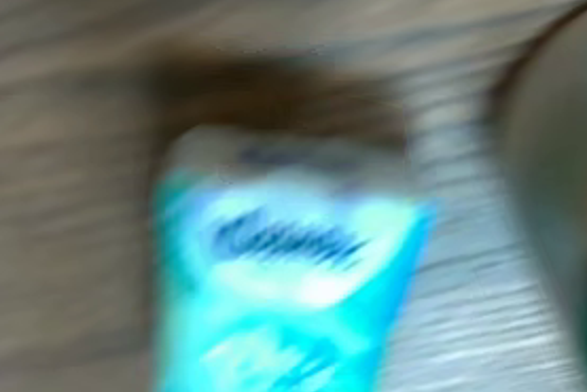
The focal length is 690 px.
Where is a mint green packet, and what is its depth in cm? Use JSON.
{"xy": [295, 215], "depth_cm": 12.3}
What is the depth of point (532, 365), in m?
0.188
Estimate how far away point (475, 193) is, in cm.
16.0
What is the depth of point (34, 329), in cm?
17.9
